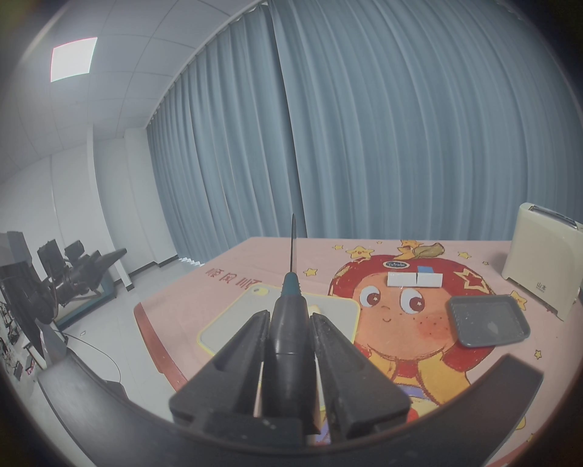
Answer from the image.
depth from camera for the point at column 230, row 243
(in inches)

about 69.6 inches

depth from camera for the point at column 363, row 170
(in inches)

about 33.9 inches

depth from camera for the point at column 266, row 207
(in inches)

about 52.0 inches

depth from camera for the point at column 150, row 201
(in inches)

about 95.2 inches

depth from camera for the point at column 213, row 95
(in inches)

about 46.2 inches

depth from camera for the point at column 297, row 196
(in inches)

about 44.6 inches

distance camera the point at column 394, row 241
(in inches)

about 18.2 inches

